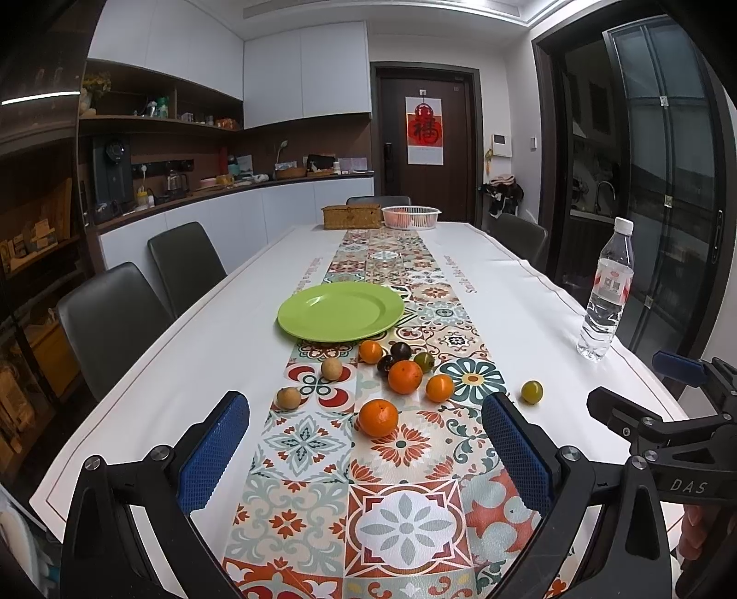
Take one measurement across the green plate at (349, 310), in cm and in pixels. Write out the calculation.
Physical span ≈ 22.0 cm
Edge pixels: (277, 318), (403, 305)
Span in pixels = √((403 − 277)² + (318 − 305)²) = 127 px
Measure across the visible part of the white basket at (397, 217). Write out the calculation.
Physical span ≈ 23.7 cm
Edge pixels: (383, 217), (437, 217)
Span in pixels = 437 − 383 = 54 px
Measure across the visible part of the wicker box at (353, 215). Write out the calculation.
Physical span ≈ 25.9 cm
Edge pixels: (323, 217), (381, 215)
Span in pixels = √((381 − 323)² + (217 − 215)²) = 58 px
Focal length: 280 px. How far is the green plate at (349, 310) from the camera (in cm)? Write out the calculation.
Distance from the camera = focal length × physical span / span in pixels = 280 × 22.0 / 127 = 48.5 cm
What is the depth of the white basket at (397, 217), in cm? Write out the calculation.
Distance from the camera = focal length × physical span / span in pixels = 280 × 23.7 / 54 = 122.9 cm
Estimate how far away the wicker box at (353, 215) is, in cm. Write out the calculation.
Distance from the camera = focal length × physical span / span in pixels = 280 × 25.9 / 58 = 125.0 cm
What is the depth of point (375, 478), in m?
0.23
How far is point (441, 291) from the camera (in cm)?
59.0
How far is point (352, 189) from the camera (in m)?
2.04
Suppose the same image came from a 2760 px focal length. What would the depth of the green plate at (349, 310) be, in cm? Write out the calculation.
Distance from the camera = focal length × physical span / span in pixels = 2760 × 22.0 / 127 = 478.1 cm
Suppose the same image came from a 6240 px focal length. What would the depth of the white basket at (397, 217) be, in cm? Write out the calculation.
Distance from the camera = focal length × physical span / span in pixels = 6240 × 23.7 / 54 = 2738.7 cm
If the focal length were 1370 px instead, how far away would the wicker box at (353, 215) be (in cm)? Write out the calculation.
Distance from the camera = focal length × physical span / span in pixels = 1370 × 25.9 / 58 = 611.8 cm
